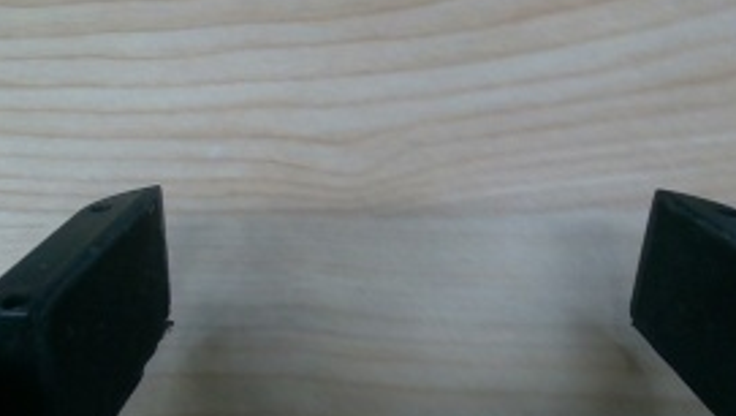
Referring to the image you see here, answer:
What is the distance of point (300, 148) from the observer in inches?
5.13

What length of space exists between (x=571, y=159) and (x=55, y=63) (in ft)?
0.409

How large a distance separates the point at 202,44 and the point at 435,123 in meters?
0.062

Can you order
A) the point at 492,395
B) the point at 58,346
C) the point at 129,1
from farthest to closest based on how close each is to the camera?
the point at 129,1, the point at 492,395, the point at 58,346

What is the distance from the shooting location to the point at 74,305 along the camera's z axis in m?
0.067

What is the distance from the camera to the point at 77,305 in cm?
6.7

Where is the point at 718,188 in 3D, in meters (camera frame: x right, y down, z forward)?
(0.074, -0.004, 0.128)

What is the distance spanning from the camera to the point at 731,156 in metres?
0.132

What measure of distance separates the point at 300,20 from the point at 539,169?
0.070 meters

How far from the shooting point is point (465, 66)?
14.3cm

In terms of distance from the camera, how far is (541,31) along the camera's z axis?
0.149 metres

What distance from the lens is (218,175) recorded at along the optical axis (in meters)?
0.127

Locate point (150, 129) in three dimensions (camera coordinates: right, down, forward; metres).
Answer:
(-0.050, -0.018, 0.132)

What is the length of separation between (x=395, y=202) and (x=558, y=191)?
0.035m

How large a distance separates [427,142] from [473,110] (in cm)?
1.4

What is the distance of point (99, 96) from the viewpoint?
0.448ft

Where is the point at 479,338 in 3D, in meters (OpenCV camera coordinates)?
(0.021, 0.024, 0.111)

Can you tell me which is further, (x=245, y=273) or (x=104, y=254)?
(x=245, y=273)

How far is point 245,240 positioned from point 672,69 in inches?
4.26

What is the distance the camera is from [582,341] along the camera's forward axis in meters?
0.112

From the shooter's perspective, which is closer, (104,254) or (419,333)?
(104,254)

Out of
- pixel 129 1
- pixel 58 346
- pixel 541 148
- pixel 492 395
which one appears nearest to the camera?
pixel 58 346

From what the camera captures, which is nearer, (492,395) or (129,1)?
(492,395)
